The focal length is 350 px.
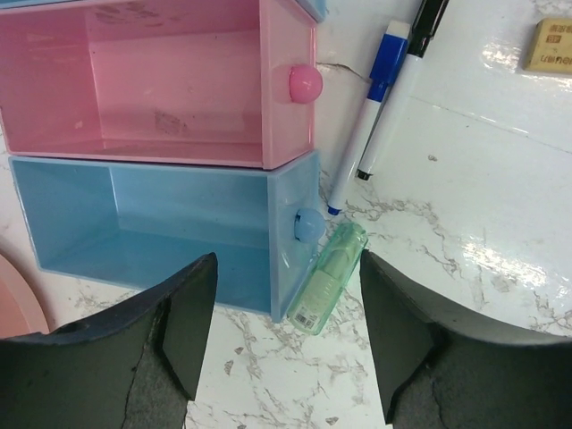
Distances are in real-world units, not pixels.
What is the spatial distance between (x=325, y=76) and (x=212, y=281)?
13.8 cm

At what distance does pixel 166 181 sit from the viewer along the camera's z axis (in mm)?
258

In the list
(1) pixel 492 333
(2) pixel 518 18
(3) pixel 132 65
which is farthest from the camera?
(3) pixel 132 65

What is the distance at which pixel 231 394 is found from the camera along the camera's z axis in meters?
0.296

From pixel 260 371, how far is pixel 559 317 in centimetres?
20.8

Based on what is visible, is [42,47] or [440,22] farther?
[42,47]

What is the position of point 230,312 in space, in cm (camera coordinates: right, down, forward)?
(-4.7, 7.5, 27.3)

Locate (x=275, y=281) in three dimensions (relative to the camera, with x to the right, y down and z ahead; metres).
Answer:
(-0.007, 0.031, 0.168)

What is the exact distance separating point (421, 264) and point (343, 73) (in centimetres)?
12.4

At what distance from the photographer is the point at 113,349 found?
0.064 m

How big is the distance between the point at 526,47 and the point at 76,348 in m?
0.219

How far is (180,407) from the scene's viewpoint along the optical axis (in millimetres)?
101

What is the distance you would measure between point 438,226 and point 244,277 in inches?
4.72

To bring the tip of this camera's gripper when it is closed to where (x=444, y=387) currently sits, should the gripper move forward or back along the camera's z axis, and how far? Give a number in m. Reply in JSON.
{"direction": "back", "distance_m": 0.082}

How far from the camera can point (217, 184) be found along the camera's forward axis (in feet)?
0.804

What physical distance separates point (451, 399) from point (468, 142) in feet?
0.533

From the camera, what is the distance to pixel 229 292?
7.64 inches

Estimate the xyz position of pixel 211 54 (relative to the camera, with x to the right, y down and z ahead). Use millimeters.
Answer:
(-51, -103, 222)

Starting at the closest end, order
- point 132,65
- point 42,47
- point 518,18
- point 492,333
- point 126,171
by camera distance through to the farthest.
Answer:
1. point 492,333
2. point 518,18
3. point 42,47
4. point 132,65
5. point 126,171

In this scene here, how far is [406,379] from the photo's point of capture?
0.090m

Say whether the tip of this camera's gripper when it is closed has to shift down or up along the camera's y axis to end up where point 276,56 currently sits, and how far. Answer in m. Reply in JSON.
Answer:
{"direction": "up", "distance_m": 0.087}

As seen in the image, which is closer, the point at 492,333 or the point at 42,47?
the point at 492,333

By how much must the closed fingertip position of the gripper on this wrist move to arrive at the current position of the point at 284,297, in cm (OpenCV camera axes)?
(-0.2, 2.3, 3.0)

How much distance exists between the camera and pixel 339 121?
21.1 centimetres

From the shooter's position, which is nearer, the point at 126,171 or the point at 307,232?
the point at 307,232

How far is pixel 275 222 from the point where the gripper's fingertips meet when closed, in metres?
0.018

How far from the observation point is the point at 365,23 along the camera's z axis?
19.3 centimetres
